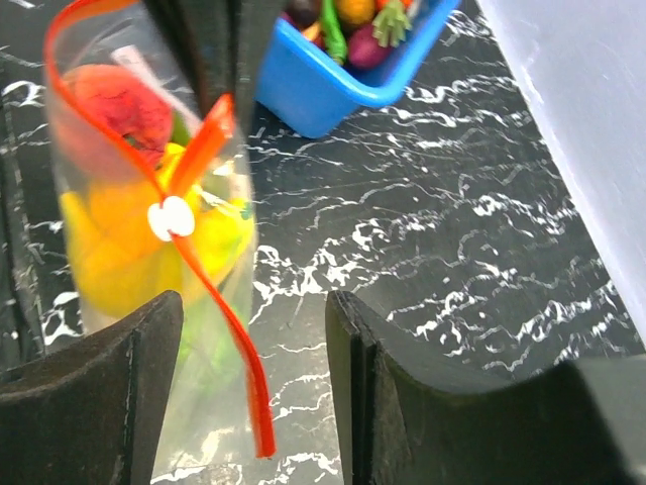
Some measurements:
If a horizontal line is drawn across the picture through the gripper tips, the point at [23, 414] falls below it.
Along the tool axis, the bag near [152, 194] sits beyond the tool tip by 1.9 inches.
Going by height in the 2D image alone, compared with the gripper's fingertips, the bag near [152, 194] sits higher.
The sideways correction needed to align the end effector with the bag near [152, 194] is 1.6 inches to the left.
